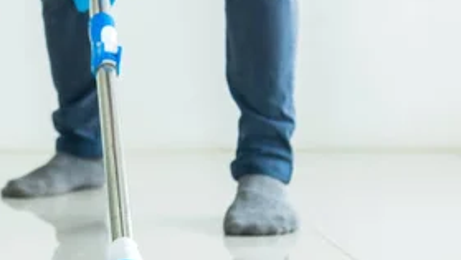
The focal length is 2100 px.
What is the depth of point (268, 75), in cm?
352.0
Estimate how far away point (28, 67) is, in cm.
471.3
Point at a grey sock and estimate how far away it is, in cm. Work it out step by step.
Position in the image: (57, 178)
Edges: (2, 191), (101, 168)
Span in the image = √((101 − 2)² + (191 − 168)²) = 102 px
Real span ≈ 18.6 cm
Distance = focal length × real span ÷ span in the image = 2100 × 18.6 ÷ 102 = 382.9 cm
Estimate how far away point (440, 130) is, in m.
4.842
